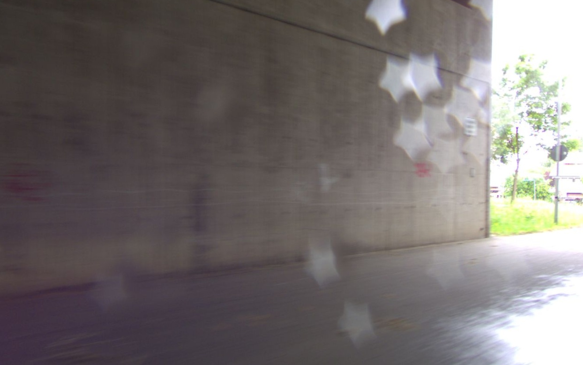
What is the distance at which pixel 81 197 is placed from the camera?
559 cm

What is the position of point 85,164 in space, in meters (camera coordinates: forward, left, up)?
(5.60, 2.52, 0.21)

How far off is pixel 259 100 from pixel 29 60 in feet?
10.9

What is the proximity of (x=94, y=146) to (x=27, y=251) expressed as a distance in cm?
141

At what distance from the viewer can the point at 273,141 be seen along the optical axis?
758cm

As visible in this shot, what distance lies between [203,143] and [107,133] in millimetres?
1400

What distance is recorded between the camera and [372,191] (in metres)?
9.29

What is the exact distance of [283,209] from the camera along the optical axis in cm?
774

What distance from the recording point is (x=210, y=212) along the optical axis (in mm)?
6820

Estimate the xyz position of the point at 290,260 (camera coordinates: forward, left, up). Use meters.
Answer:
(7.80, 0.02, -1.26)

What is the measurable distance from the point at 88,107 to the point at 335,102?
4.41 meters

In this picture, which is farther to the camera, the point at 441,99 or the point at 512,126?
the point at 512,126

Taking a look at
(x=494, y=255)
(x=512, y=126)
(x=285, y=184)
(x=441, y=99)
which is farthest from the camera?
(x=512, y=126)

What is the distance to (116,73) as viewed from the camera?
587 cm

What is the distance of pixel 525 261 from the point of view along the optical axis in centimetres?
849

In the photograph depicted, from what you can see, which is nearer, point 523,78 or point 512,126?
point 523,78

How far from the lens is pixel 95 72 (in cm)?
571

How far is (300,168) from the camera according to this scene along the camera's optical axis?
7.98 m

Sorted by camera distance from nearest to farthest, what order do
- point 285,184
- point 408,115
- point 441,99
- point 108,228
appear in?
point 108,228 < point 285,184 < point 408,115 < point 441,99

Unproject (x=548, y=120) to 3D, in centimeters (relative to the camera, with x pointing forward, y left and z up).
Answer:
(2551, -1374, 317)

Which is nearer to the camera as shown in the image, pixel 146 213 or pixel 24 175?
pixel 24 175

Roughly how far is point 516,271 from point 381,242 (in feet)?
8.58

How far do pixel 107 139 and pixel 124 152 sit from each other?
272 mm
